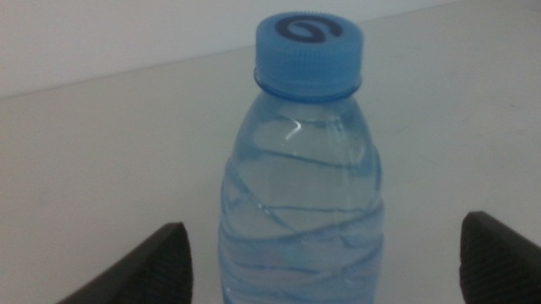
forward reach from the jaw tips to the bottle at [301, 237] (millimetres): 141
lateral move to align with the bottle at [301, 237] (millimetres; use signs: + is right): -12
